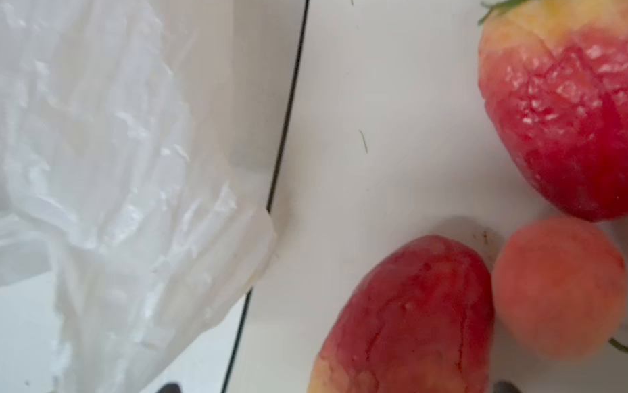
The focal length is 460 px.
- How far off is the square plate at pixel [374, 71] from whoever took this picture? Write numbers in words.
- nineteen centimetres
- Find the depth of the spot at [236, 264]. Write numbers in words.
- fourteen centimetres
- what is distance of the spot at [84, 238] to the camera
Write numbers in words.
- thirteen centimetres
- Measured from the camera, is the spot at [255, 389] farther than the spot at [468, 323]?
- yes
